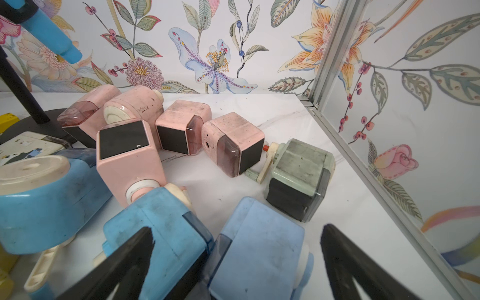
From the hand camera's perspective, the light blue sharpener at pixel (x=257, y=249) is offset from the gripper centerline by 37 millimetres down.
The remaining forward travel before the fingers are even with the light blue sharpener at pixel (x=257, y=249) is 19 millimetres.
